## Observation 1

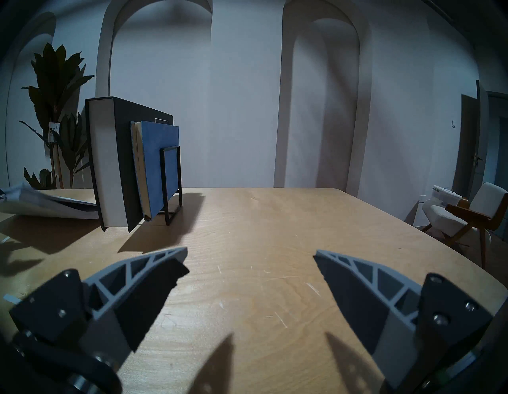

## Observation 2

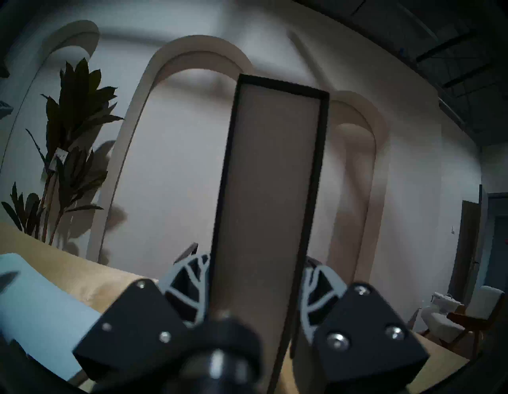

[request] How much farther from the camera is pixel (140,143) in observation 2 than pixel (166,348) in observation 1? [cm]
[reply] 122.4 cm
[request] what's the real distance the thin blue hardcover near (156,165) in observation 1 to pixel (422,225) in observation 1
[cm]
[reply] 282.2 cm
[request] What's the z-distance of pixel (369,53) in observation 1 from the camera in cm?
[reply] 136.5 cm
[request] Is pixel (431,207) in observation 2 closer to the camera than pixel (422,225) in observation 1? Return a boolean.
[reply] true
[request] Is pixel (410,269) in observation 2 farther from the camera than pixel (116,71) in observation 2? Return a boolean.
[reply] true
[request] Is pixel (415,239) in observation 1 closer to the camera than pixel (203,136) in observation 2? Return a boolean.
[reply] true
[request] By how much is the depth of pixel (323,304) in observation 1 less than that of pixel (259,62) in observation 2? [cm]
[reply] 118.5 cm
